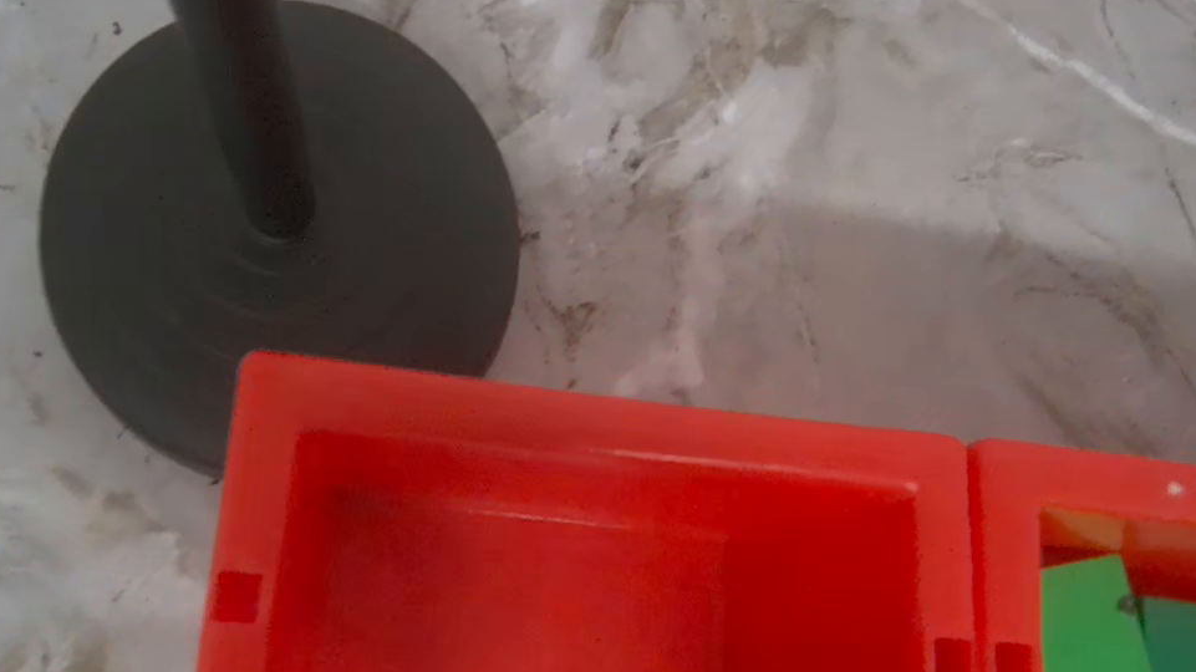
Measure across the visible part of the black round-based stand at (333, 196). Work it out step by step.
True span ≈ 11.1 cm
Edge pixels: (49, 302), (493, 137)
Span in pixels = √((493 − 49)² + (302 − 137)²) = 474 px
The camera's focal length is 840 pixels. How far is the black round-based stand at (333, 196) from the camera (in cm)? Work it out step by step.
Depth = focal length × true span ÷ span in pixels = 840 × 11.1 ÷ 474 = 19.7 cm
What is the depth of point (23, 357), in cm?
20.0
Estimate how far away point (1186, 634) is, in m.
0.186
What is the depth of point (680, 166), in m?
0.230
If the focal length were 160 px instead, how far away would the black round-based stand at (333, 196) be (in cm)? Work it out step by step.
Depth = focal length × true span ÷ span in pixels = 160 × 11.1 ÷ 474 = 3.7 cm
